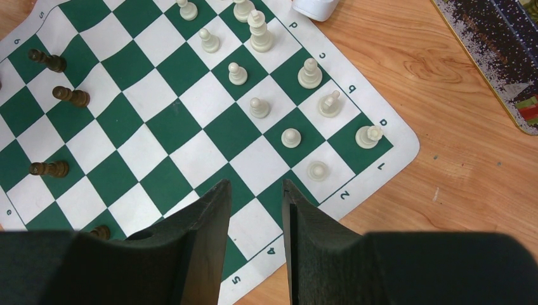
Is the gap between the fingertips and the board @ x=165, y=136 smaller than 7 centimeters?
No.
How far does the hand have to reach forward to get level with the brown pawn @ x=77, y=96?
11.0 centimeters.
How far away from the fingertips is the dark pawn @ x=54, y=63?
23.5 centimeters.
